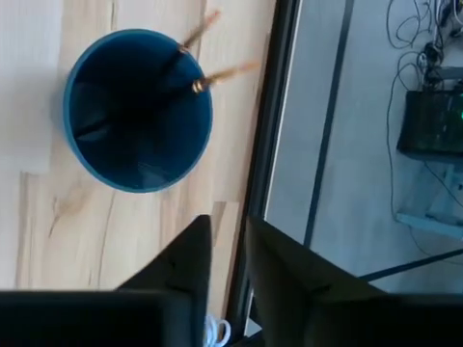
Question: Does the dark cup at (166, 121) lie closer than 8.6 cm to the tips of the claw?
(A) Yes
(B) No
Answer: B

